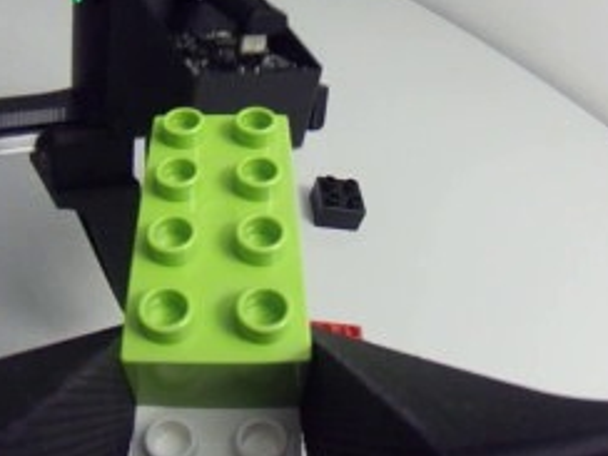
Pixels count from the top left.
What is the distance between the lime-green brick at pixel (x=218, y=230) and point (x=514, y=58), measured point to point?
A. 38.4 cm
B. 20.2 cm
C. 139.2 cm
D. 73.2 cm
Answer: D
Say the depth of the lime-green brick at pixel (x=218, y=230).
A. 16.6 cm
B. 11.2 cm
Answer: B
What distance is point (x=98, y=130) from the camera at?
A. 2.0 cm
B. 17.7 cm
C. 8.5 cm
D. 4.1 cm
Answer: B
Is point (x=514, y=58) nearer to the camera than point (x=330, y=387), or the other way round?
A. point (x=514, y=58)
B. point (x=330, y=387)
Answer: B
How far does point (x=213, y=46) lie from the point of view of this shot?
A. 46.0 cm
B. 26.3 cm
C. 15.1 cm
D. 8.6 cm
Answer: C
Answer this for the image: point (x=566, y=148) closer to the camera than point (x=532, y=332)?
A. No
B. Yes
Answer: A
